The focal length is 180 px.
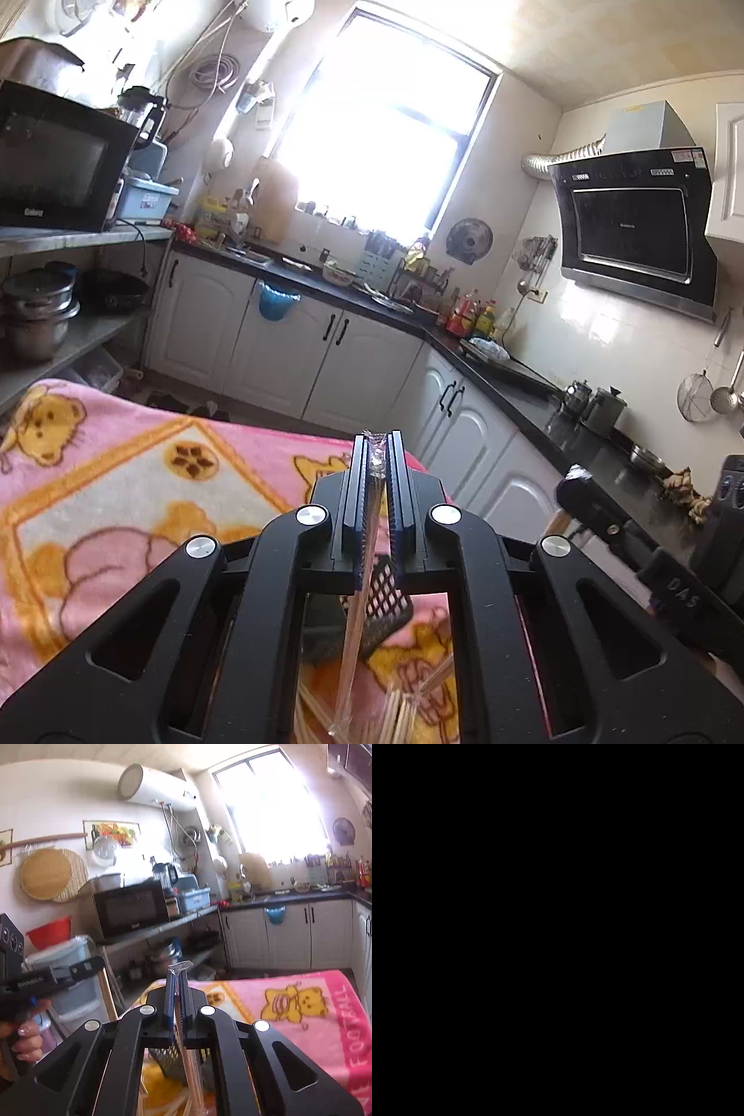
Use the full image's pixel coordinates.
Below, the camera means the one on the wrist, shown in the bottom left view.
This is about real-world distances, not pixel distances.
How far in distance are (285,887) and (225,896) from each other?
711mm

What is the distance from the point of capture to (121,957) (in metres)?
1.263

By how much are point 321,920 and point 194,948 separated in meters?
1.147

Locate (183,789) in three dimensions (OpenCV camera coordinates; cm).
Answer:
(0.2, -146.2, 140.4)

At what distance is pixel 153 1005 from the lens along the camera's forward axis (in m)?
0.085

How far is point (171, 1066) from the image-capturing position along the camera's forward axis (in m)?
0.259

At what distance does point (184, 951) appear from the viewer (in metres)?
1.612

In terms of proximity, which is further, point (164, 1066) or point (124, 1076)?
point (164, 1066)

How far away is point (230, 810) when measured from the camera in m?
1.871

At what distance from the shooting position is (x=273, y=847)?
1.712 m

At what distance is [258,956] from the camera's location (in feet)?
5.116

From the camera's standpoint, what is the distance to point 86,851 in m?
1.072

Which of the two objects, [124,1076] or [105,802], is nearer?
[124,1076]

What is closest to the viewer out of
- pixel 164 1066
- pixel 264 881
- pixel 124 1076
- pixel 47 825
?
pixel 124 1076

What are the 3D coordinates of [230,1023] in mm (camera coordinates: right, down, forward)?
(20, 41, 67)

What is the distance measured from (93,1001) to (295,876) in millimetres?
2082

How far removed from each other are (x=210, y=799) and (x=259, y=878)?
1.257 m
